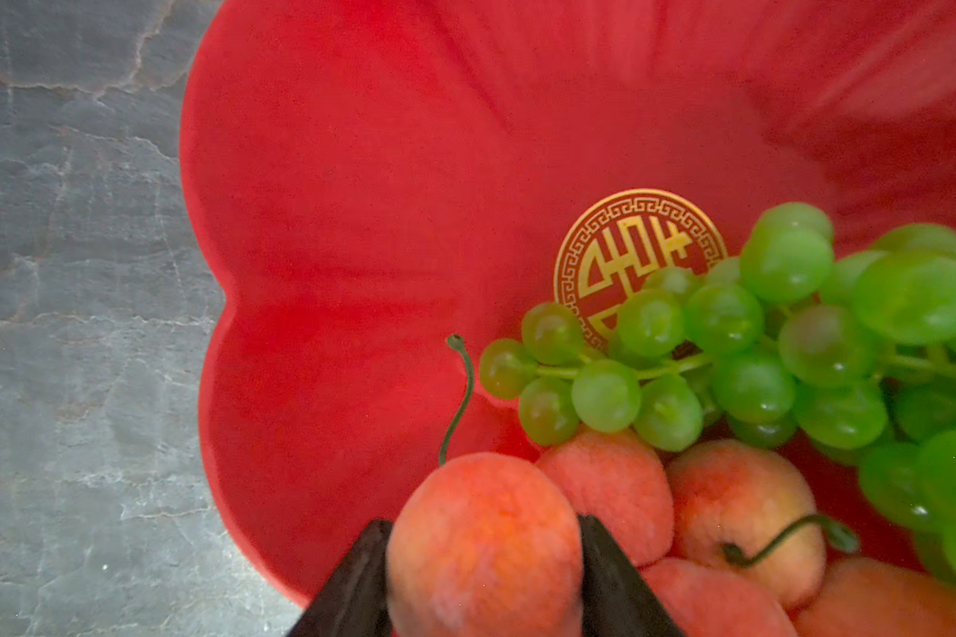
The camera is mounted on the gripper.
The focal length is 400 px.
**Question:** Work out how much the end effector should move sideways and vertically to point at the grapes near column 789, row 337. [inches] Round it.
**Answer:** 3 to the right, 1 up

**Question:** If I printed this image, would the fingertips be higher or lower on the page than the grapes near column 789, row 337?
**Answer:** lower

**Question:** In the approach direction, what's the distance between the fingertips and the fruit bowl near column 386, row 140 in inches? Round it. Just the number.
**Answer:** 3

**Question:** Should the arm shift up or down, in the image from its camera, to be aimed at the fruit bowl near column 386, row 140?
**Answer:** up

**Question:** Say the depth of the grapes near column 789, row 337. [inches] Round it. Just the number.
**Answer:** 4

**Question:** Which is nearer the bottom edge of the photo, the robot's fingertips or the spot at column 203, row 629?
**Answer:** the spot at column 203, row 629

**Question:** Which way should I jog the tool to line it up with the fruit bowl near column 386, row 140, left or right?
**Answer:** left

